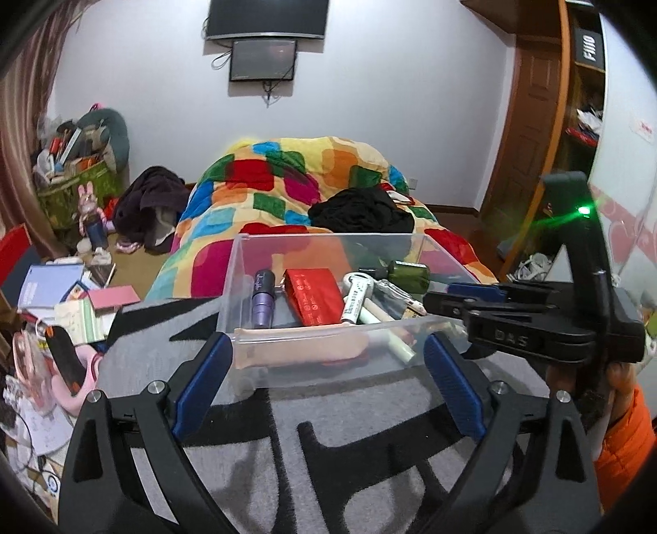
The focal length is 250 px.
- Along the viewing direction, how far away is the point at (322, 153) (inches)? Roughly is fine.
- 33 inches
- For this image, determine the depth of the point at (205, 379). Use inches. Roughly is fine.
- 3 inches
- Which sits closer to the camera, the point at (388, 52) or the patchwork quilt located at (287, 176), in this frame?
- the patchwork quilt located at (287, 176)
